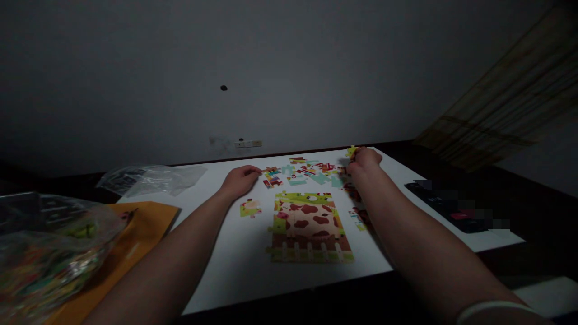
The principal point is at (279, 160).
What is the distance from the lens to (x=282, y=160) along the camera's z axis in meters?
0.524

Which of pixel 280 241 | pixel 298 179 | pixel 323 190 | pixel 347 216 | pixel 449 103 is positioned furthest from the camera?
pixel 449 103

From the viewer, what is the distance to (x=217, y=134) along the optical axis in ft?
4.189

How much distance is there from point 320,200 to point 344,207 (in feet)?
0.200

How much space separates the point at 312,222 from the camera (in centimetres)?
31.6

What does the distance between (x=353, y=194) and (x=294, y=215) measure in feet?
0.595

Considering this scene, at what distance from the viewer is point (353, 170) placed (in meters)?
0.348

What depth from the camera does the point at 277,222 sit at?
12.59 inches

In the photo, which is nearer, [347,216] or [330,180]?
[347,216]

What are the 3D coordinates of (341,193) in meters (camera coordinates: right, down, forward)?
(0.171, 0.121, 0.387)

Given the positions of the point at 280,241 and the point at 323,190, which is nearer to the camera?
the point at 280,241

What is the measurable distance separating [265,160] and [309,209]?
269 mm

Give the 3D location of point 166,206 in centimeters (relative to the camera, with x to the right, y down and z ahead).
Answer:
(-27.6, 14.9, 33.9)

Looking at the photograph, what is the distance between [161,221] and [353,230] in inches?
16.33

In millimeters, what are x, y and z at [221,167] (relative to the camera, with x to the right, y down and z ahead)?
(-223, 34, 536)

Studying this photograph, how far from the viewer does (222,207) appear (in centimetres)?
31.5

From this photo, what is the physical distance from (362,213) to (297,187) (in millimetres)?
175

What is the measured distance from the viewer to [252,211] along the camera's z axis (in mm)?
345

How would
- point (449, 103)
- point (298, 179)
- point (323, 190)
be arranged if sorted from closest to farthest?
point (323, 190)
point (298, 179)
point (449, 103)

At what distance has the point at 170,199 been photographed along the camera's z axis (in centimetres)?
38.5

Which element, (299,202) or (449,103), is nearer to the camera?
(299,202)

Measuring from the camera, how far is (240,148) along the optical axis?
1.417m

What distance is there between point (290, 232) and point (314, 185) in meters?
0.177
